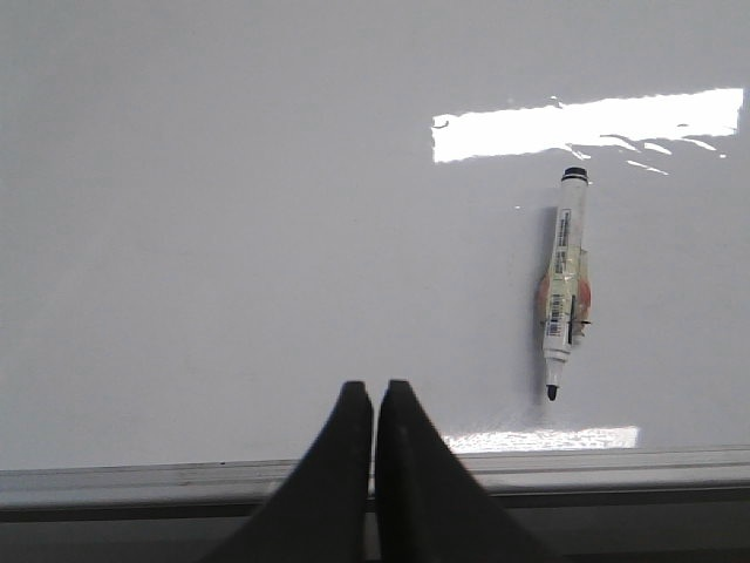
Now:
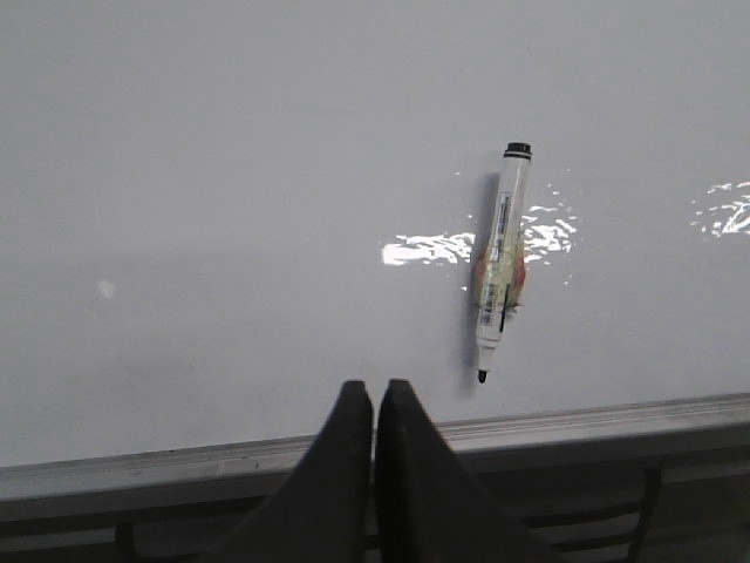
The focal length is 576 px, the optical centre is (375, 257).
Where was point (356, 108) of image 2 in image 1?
[423, 151]
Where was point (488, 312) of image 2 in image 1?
[554, 322]
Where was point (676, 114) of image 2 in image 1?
[724, 161]
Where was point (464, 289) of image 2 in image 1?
[528, 314]
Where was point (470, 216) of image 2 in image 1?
[531, 244]
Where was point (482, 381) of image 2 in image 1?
[552, 398]
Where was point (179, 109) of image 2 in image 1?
[270, 149]
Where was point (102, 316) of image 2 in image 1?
[176, 320]
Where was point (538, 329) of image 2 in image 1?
[609, 355]
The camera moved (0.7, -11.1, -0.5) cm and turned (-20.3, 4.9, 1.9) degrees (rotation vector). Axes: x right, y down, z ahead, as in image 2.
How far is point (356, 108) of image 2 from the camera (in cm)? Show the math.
In image 1: (423, 151)
Lens distortion: small
Without the rotation = (423, 151) rotated by (20.3, -4.9, -1.9) degrees = (369, -86)
Disparity in y = -86 - 108 = -194 px
Pixels from centre = -86 - 257 = -343 px
Depth = (focal length * move down - pixels from centre * move ahead) / disparity = (576 * (-11.1) - (-343) * (-0.5)) / (-194) = (-6393.6 - 171.5) / (-194) = -6565.1 / (-194) = 33.8 cm
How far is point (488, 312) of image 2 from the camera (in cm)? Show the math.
In image 1: (554, 322)
Lens distortion: small
Without the rotation = (554, 322) rotated by (20.3, -4.9, -1.9) degrees = (503, 110)
Disparity in y = 110 - 312 = -202 px
Pixels from centre = 110 - 257 = -147 px
Depth = (focal length * move down - pixels from centre * move ahead) / disparity = (576 * (-11.1) - (-147) * (-0.5)) / (-202) = (-6393.6 - 73.5) / (-202) = -6467.1 / (-202) = 32.0 cm
